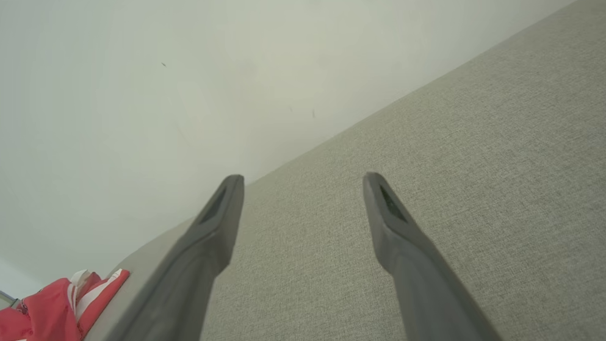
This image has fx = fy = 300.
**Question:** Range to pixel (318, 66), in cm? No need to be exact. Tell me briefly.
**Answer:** It's 56 centimeters away.

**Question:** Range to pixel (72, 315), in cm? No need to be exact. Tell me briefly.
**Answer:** It's 46 centimeters away.

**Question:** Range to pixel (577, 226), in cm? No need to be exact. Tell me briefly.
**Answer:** It's 16 centimeters away.

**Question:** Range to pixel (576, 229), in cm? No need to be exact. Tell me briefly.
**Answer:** It's 16 centimeters away.

